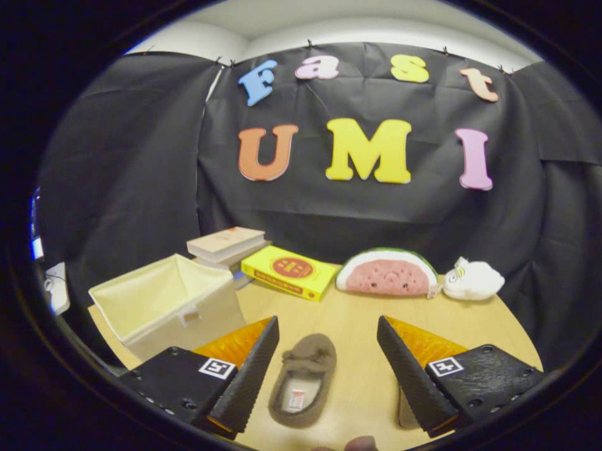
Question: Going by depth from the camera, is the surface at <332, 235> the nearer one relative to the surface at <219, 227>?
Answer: yes

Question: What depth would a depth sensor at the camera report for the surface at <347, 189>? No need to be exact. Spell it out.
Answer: thirty-one inches

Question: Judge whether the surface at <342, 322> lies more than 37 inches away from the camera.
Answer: no

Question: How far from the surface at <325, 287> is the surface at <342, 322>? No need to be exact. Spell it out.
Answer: six inches

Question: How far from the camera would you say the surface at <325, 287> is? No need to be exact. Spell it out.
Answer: twenty-two inches

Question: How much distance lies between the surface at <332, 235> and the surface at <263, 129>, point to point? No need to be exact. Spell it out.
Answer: twenty-seven inches

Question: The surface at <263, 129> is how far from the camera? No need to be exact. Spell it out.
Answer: thirty-five inches

